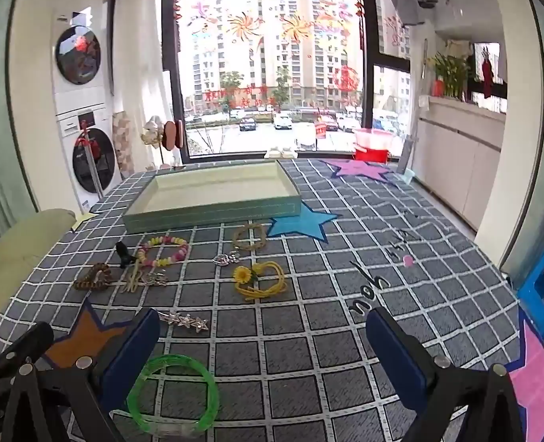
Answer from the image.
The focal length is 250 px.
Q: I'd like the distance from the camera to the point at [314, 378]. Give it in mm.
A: 161 mm
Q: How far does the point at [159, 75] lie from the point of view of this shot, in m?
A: 1.716 m
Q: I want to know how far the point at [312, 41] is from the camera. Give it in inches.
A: 68.0 in
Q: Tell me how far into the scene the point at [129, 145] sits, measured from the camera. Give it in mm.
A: 1780 mm
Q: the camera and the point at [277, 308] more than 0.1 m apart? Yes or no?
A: yes
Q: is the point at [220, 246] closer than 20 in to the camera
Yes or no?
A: yes
